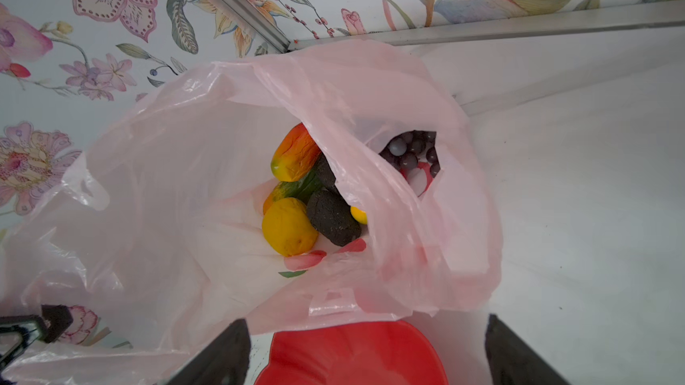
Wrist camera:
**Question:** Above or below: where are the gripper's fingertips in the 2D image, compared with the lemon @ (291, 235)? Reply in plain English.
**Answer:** In the 2D image, the gripper's fingertips are below the lemon @ (291, 235).

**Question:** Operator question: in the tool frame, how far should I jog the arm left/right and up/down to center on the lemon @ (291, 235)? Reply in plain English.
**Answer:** The in-plane displacement from the gripper axis to the lemon @ (291, 235) amounts to 0.102 m to the left and 0.127 m down.

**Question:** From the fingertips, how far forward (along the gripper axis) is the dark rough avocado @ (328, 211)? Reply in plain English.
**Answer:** The gripper's remaining advance to be level with the dark rough avocado @ (328, 211) is 0.222 m.

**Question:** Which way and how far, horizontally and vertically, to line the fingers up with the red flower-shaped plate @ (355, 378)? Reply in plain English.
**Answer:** To point right at the red flower-shaped plate @ (355, 378), I need to shift 0.014 m to the left and 0.221 m down.

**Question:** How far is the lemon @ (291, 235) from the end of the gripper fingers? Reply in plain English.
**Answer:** From the end effector fingertips to the lemon @ (291, 235) it is 0.279 m.

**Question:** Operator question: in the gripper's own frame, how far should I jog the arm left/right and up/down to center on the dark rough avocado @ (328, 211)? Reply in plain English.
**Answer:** The in-plane displacement from the gripper axis to the dark rough avocado @ (328, 211) amounts to 0.050 m to the left and 0.089 m down.

